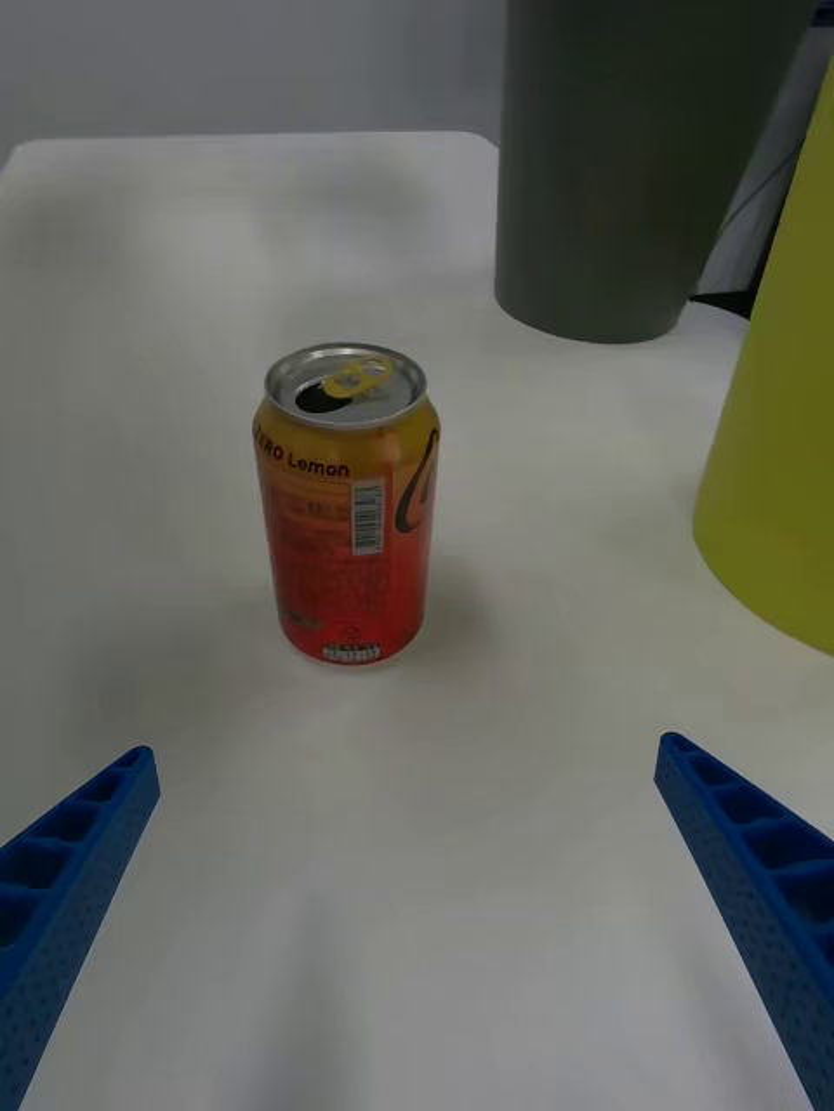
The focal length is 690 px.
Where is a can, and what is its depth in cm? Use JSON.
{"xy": [348, 506], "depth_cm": 22.7}
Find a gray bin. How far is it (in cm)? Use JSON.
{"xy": [635, 165], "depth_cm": 43.4}
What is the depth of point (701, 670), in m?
0.303
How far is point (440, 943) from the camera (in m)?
0.217
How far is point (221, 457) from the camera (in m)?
0.396
